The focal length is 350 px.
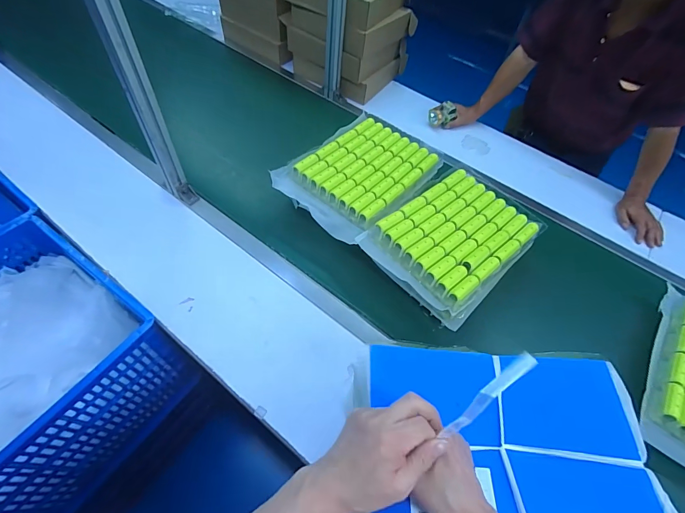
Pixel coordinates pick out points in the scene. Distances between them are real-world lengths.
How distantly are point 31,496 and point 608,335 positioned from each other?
4.249ft

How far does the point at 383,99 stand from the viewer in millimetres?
1377

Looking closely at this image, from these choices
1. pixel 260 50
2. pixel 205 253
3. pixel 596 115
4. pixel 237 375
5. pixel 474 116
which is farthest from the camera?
pixel 260 50

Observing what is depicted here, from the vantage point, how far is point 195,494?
1.200m

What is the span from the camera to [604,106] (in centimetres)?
105.4

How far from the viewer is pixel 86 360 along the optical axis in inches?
30.99

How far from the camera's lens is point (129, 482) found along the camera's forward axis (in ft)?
3.724

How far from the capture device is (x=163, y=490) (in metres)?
1.174

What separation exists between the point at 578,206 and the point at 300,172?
87.4cm

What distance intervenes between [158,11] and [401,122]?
3.957ft

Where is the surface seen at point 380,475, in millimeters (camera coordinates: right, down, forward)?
(34, 198, 315)

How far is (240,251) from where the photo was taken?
2.833 feet

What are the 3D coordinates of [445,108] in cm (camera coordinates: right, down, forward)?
(35.9, -51.5, 121.8)

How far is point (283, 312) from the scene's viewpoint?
0.794 meters

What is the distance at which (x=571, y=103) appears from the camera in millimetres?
1128

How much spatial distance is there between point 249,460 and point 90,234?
0.896 meters

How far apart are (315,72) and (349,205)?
75.0cm

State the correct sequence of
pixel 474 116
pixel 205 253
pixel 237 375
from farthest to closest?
pixel 474 116, pixel 205 253, pixel 237 375

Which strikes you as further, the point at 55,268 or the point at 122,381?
the point at 55,268

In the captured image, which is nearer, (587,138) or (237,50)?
(587,138)

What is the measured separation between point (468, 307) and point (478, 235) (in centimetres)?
18.0

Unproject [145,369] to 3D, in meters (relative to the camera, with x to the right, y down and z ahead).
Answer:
(-0.462, 0.265, 0.822)

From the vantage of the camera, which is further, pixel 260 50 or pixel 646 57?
pixel 260 50
